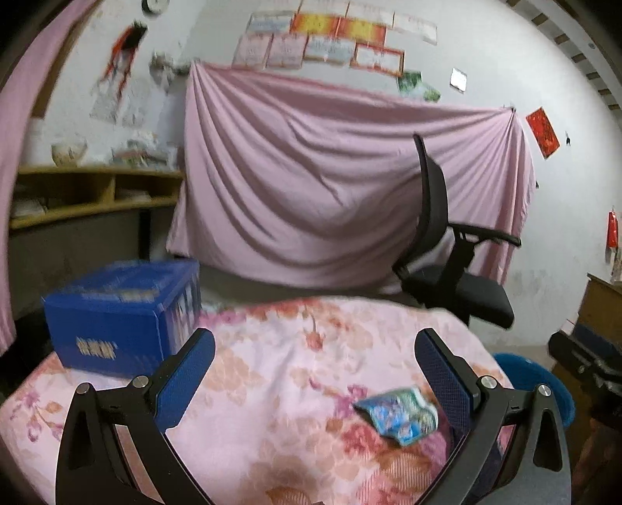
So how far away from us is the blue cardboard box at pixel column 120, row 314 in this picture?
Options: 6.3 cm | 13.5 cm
13.5 cm
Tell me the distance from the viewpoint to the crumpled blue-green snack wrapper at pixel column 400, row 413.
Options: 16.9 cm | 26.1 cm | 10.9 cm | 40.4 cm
16.9 cm
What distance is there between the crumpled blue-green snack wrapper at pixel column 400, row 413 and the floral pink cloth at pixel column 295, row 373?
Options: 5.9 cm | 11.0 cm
11.0 cm
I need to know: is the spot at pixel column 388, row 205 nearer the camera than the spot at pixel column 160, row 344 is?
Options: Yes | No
No
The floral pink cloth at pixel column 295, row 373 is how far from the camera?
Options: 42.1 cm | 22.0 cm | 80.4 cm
22.0 cm
